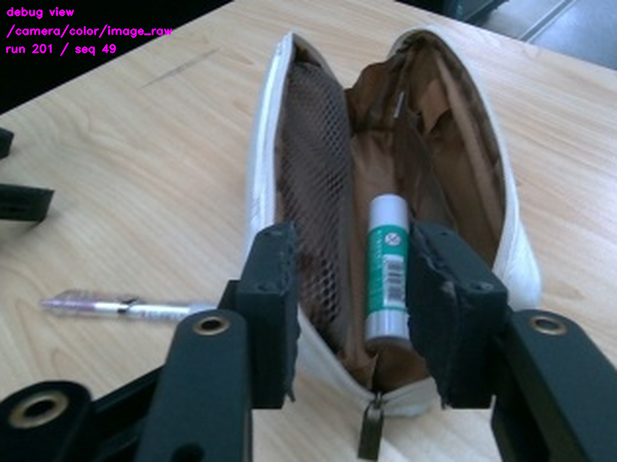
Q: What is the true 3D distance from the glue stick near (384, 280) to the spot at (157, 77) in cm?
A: 32.4 cm
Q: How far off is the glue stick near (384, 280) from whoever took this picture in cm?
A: 22.7 cm
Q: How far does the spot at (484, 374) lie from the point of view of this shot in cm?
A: 7.7 cm
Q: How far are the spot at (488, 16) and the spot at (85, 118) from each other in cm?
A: 177.2 cm
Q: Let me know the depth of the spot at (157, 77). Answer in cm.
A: 42.1 cm
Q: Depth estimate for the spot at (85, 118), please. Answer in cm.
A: 38.7 cm
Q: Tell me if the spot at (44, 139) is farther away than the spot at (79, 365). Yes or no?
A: Yes
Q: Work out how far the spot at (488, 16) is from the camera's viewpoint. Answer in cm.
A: 168.9 cm
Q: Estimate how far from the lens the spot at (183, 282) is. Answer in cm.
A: 26.8 cm
